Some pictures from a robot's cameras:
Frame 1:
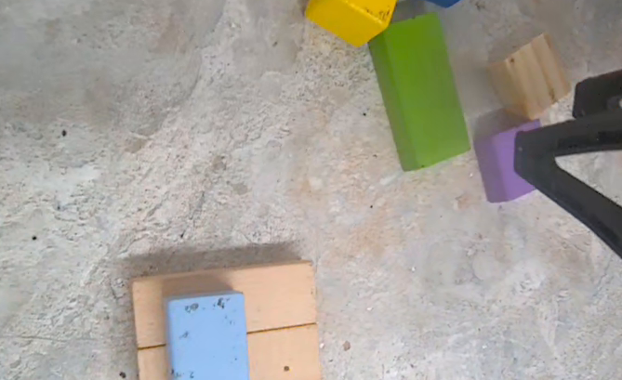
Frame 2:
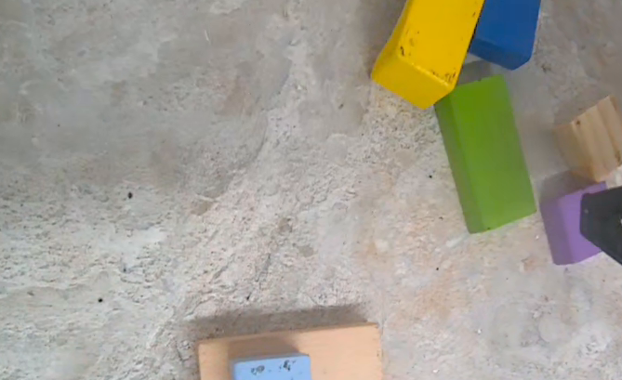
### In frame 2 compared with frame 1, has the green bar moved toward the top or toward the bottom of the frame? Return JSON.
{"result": "toward the bottom"}

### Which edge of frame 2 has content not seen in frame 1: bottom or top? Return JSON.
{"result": "top"}

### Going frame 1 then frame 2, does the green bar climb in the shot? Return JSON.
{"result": "no"}

